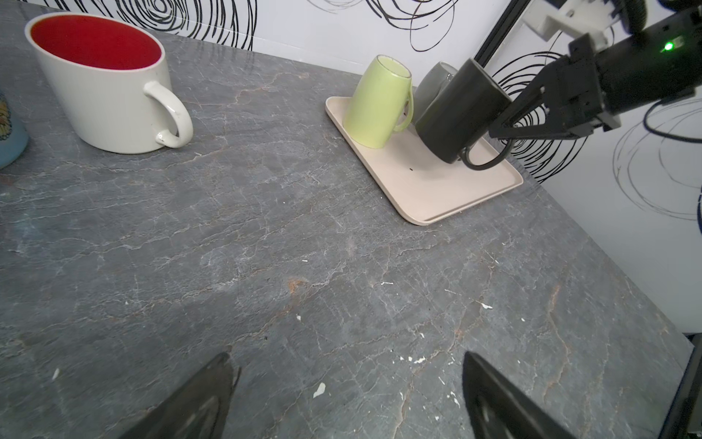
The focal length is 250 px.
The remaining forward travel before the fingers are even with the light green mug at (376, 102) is 32.8 cm.
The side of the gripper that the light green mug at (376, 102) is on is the right.
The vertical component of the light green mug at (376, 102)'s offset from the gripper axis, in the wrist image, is 7.1 cm up.
